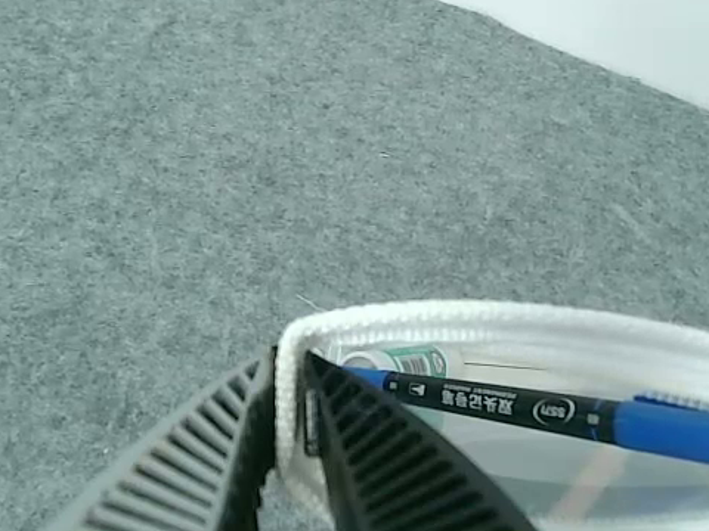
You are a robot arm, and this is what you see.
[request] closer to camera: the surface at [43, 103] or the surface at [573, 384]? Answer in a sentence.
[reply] It looks like the surface at [573, 384] is nearer.
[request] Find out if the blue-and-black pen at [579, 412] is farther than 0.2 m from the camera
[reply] Nope.
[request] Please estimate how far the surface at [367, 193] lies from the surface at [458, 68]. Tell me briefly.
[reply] Straight line: 0.11 m.
